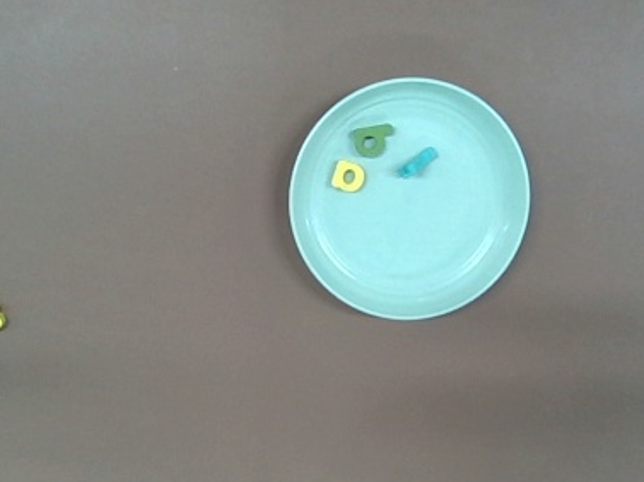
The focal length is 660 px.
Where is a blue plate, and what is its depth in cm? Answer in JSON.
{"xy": [414, 246], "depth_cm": 57.1}
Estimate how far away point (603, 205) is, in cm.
57.3
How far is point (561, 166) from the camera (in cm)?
56.4
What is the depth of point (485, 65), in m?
0.544
